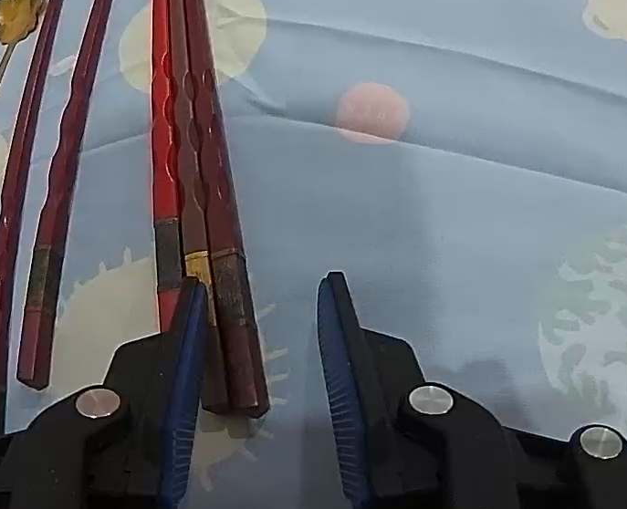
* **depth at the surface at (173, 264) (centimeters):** 14.2
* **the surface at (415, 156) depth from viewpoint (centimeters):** 14.2
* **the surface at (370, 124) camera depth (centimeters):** 14.7
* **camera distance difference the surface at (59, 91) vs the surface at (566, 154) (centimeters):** 4.5
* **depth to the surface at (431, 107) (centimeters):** 14.6
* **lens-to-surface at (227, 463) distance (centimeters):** 12.4
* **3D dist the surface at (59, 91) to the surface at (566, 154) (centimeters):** 16.3
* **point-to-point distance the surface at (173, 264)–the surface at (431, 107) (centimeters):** 7.9
